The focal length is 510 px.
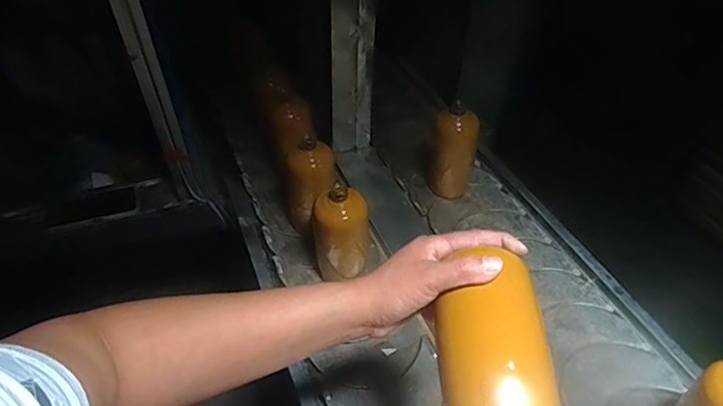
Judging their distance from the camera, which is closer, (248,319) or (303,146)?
(248,319)

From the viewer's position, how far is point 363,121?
1033 mm

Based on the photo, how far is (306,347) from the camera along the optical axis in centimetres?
40.9

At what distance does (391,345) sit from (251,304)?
409mm

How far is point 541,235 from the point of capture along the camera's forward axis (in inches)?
35.99

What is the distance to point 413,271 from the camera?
0.407m

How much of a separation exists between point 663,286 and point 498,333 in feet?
4.939

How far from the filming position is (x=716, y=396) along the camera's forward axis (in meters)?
0.557

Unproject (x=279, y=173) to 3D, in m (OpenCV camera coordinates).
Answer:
(-0.150, -0.054, 0.942)

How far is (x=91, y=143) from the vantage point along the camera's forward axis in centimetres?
134.6

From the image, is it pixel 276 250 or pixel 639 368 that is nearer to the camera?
pixel 639 368

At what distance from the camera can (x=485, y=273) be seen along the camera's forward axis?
39.0 centimetres

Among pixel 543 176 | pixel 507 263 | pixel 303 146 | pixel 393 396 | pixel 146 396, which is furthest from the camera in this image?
pixel 543 176

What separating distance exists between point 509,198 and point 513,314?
0.618 meters

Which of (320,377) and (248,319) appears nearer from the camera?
(248,319)

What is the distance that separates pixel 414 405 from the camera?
70.2 cm

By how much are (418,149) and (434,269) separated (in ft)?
2.568

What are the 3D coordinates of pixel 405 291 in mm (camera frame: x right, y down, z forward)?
(35, 69, 403)

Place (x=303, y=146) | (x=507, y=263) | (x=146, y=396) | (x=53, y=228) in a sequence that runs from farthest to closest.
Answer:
(x=53, y=228), (x=303, y=146), (x=507, y=263), (x=146, y=396)

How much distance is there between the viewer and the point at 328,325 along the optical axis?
40.8cm

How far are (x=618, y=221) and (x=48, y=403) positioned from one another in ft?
5.560

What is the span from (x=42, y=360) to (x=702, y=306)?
1780mm

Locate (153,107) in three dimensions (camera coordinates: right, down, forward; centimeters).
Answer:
(-33.6, -15.5, 83.2)
